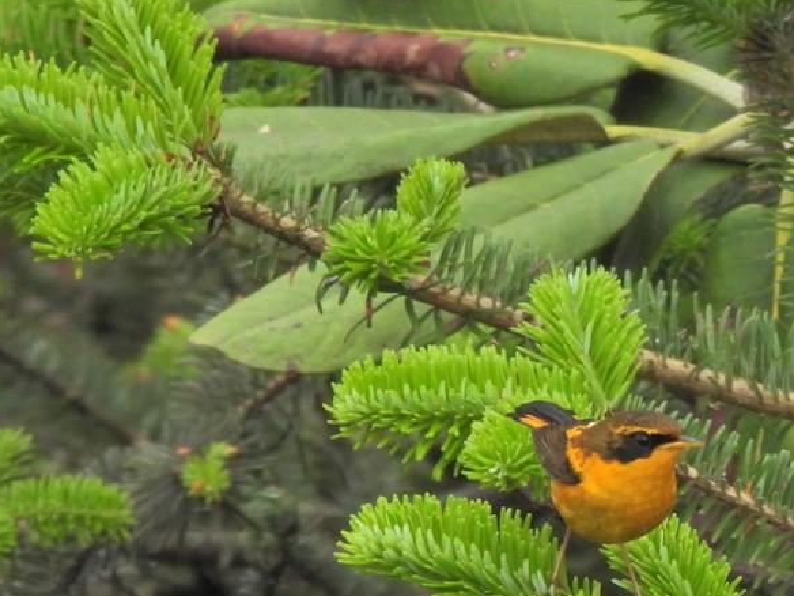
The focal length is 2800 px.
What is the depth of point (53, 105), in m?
1.087
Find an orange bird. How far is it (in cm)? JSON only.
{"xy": [608, 472], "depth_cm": 103.3}
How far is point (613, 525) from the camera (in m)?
1.041
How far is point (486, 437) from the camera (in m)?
1.069
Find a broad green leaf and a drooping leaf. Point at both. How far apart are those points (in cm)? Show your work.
Broad green leaf: at (494, 206), depth: about 129.0 cm
Drooping leaf: at (382, 136), depth: about 131.2 cm
Offset across the image: about 6.3 cm
Depth offset = 131.2 - 129.0 = 2.2 cm
Total distance = sqrt(offset across the image^2 + depth offset^2) = sqrt(6.3^2 + 2.2^2) = 6.7 cm
